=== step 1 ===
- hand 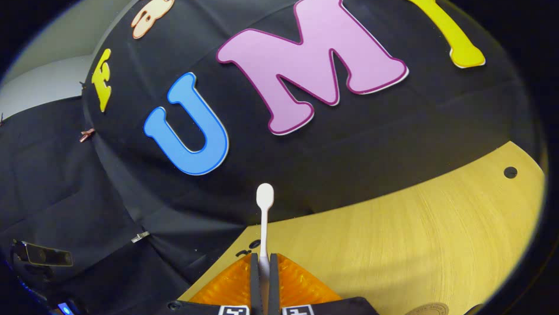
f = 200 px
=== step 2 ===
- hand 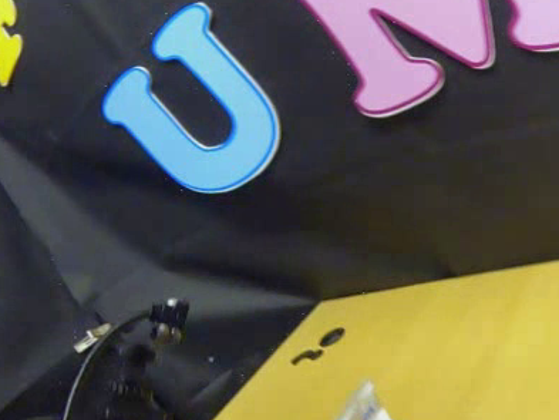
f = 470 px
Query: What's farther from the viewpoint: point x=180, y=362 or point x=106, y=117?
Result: point x=180, y=362
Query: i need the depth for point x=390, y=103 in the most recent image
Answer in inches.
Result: 21.9
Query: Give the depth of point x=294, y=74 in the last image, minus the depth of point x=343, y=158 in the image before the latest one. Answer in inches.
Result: 4.3
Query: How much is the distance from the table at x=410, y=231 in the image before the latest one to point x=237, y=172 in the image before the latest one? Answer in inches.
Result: 20.7
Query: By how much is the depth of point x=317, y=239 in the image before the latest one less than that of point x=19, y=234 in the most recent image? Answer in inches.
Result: 22.1
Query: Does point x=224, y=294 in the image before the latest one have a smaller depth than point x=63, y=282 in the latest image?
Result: Yes.
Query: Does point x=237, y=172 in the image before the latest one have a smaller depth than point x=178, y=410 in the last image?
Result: Yes.
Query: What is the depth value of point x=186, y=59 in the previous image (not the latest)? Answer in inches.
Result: 17.3
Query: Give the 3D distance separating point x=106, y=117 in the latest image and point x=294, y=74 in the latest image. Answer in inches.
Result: 15.3
